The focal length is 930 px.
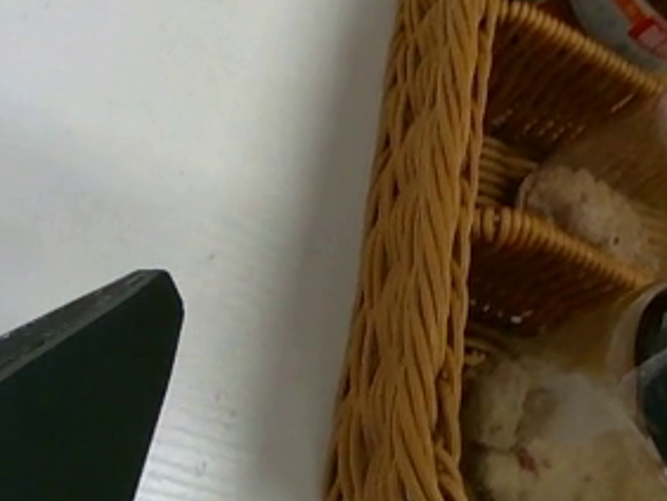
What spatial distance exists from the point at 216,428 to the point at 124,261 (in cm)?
5.3

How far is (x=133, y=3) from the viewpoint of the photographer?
0.996ft

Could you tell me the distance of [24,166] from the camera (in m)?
0.27

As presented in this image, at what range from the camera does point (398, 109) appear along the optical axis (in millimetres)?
317

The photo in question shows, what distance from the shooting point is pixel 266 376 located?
0.899 ft

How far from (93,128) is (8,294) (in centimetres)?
5.6

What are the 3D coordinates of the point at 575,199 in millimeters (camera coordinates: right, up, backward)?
(81, 17, -299)

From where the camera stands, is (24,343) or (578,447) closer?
(24,343)

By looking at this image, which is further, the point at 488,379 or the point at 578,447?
the point at 488,379

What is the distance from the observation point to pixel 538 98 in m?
0.33

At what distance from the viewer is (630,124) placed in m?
0.29

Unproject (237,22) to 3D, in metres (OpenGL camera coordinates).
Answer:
(-0.032, 0.078, -0.320)

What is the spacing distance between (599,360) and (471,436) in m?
0.05

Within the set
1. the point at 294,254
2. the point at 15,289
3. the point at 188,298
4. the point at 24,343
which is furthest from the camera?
the point at 294,254

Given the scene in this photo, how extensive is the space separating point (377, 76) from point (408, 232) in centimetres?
10.0

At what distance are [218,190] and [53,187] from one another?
4.8cm

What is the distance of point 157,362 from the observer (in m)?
0.15

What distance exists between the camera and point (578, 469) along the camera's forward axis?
8.69 inches

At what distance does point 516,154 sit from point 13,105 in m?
0.18

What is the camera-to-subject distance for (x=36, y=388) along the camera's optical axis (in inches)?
4.48

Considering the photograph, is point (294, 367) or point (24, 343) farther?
point (294, 367)

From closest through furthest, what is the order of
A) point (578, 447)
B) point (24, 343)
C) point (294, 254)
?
point (24, 343)
point (578, 447)
point (294, 254)

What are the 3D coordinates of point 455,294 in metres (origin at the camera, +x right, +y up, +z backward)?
(0.032, -0.011, -0.237)
